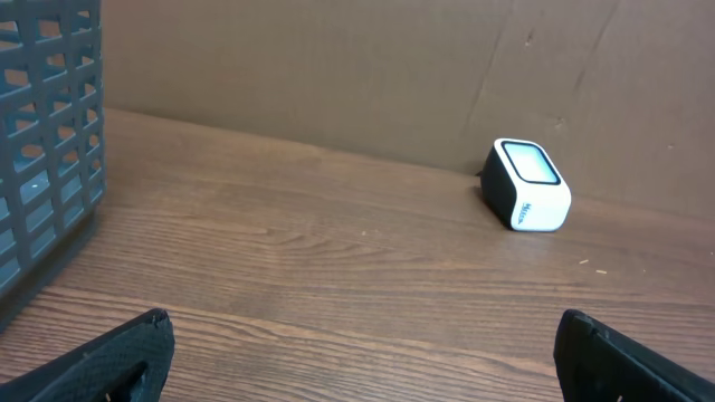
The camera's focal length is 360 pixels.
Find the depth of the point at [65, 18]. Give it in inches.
About 9.1 in from the camera.
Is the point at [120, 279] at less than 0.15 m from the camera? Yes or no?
no
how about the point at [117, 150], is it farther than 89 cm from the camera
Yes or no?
no
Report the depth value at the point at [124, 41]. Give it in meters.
0.575 m.
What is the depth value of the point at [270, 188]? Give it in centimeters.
Maybe 47.9 cm.
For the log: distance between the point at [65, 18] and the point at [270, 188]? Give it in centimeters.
About 27.6 cm apart.
